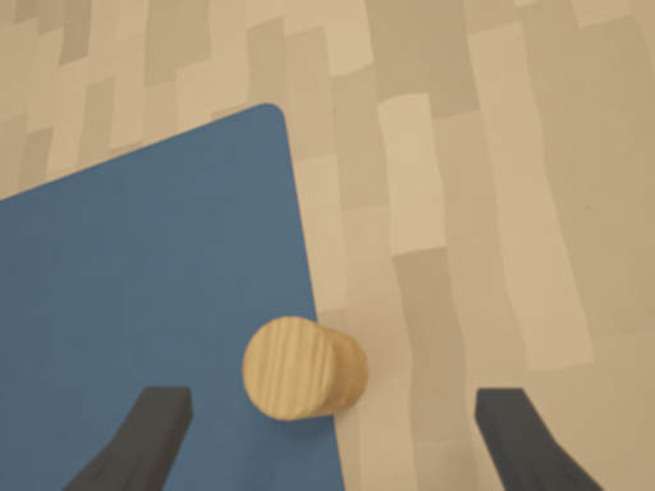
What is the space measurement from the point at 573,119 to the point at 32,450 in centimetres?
26.0

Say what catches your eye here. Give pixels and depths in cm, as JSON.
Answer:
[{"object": "cylinder", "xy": [303, 370], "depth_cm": 15.2}]

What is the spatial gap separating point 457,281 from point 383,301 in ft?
0.091

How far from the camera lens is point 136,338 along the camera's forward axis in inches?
8.79

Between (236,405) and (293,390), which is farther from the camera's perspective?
(236,405)

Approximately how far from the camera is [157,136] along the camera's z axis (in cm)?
25.0

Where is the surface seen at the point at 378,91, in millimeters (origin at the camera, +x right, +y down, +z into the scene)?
(21, -65, 216)

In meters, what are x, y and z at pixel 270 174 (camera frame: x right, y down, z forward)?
(-0.025, -0.031, 0.222)

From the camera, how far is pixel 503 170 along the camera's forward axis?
189 millimetres

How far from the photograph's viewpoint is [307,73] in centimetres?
23.0

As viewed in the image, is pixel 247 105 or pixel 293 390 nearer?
pixel 293 390

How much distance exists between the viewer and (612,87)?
0.184m

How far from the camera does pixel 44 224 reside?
26.0 centimetres

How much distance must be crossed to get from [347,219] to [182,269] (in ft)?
0.252

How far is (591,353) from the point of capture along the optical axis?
16.4 cm

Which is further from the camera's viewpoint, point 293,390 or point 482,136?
point 482,136

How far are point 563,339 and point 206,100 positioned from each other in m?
0.185

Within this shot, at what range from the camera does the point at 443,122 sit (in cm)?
20.2
